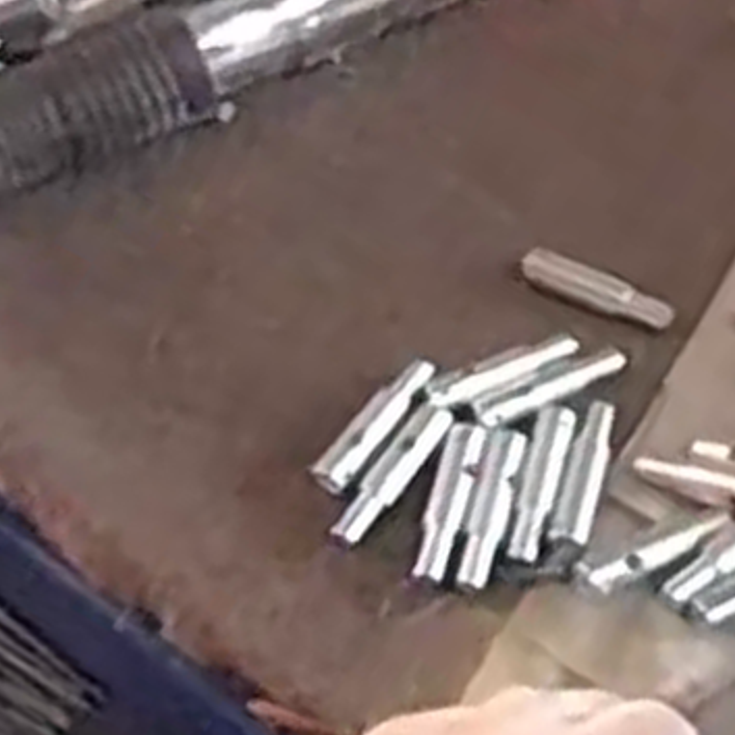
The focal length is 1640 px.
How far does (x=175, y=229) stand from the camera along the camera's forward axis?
57.5 centimetres

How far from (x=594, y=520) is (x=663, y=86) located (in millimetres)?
189

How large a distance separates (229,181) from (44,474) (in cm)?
12.4

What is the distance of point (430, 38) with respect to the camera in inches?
23.93

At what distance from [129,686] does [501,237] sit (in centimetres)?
34.6

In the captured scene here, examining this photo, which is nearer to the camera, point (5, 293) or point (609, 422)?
point (609, 422)

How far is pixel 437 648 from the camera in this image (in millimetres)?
477

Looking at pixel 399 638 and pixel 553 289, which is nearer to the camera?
pixel 399 638

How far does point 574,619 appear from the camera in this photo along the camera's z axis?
0.477 m

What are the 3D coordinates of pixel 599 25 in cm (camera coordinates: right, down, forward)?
(8.8, -13.0, 61.4)

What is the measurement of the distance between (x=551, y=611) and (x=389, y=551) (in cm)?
5.0

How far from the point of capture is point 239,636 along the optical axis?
49.9cm

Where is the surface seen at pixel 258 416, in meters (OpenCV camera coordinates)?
(-0.035, 0.015, 0.535)

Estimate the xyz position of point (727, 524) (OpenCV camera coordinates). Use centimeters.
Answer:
(10.5, 4.6, 48.2)

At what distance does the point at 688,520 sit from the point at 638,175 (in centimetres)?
14.4

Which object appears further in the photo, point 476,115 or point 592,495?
point 476,115

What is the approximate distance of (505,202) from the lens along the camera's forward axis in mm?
575

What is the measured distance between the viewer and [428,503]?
497 millimetres

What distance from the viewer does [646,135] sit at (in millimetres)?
586

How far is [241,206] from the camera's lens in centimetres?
57.8

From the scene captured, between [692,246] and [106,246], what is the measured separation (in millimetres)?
202
